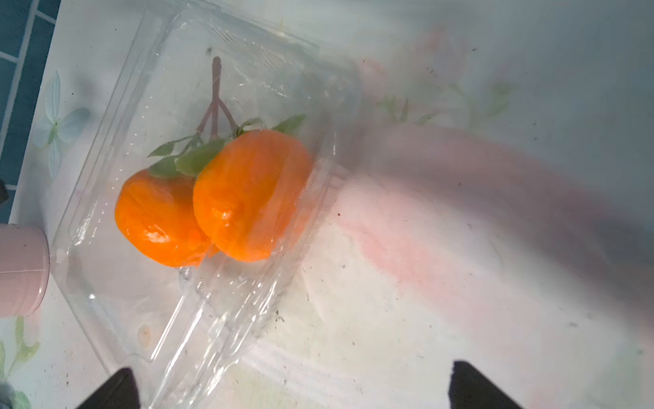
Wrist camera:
pixel column 183, row 360-pixel column 148, row 122 closer to camera: pixel column 183, row 360
pixel column 120, row 248 z distance from camera (cm): 25.9
camera-to-pixel column 650, row 305 distance (cm): 13.6
pixel column 650, row 305 distance from pixel column 495, row 27 (cm): 12.3
straight-line distance pixel column 183, row 360 to pixel column 88, row 278 (cm): 13.7
